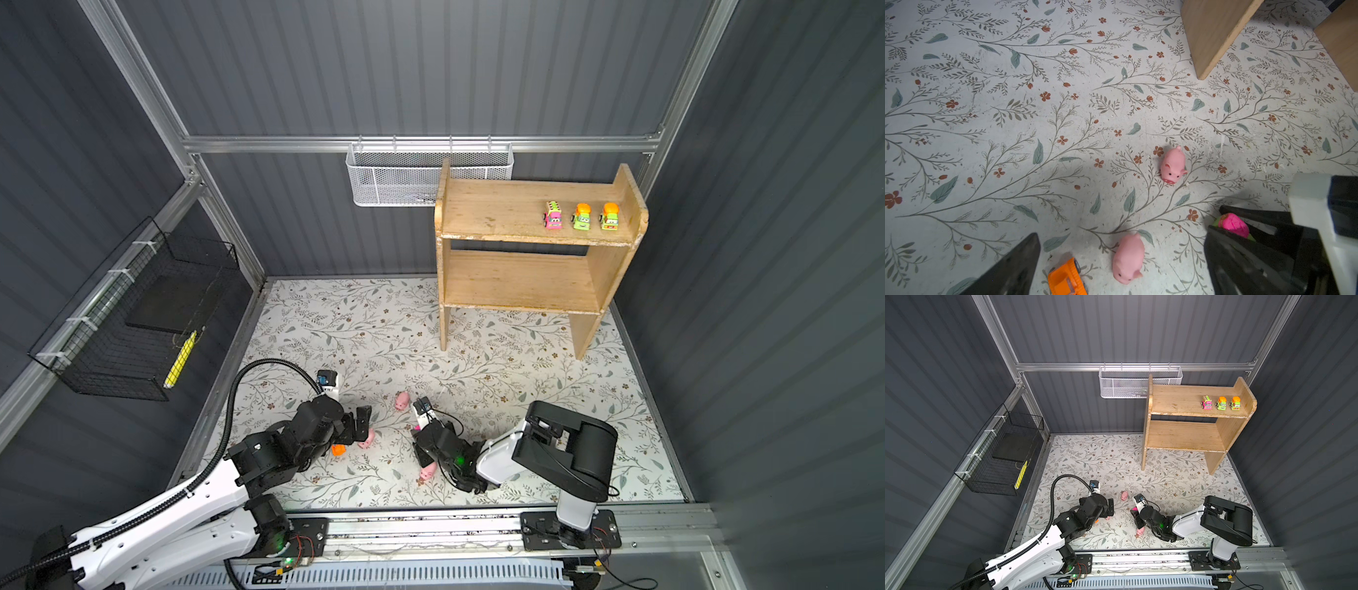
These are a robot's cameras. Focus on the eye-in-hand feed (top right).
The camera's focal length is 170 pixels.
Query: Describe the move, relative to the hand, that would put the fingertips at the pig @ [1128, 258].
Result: Move the gripper 9 mm to the right, 92 mm down and 48 mm forward.
